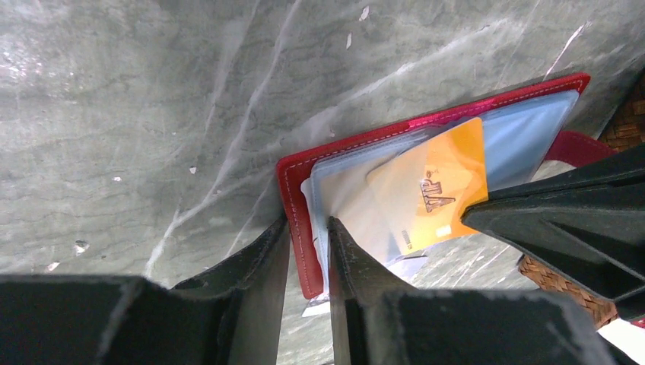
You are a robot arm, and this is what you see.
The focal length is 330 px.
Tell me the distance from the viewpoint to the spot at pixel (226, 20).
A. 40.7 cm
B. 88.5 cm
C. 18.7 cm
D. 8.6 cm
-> D
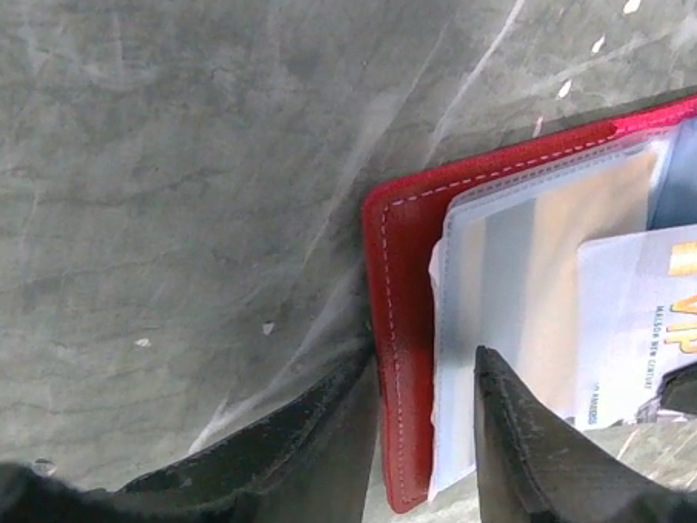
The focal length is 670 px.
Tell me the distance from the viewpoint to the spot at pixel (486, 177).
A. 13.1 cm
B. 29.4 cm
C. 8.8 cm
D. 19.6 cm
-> A
